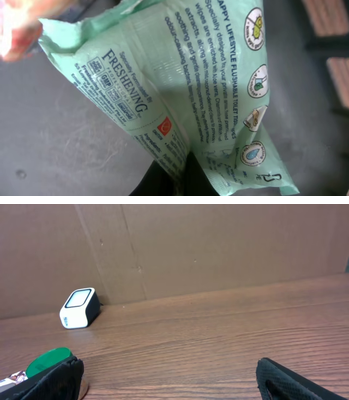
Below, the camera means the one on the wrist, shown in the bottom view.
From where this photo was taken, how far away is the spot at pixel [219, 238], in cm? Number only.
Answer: 54.8
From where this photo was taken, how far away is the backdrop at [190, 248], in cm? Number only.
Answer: 56.9
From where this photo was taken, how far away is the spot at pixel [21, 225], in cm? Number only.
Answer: 57.9
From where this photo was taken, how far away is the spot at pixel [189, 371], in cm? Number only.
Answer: 32.0
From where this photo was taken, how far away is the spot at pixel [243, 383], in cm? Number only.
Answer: 27.9
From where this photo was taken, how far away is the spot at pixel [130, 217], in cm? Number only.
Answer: 54.0
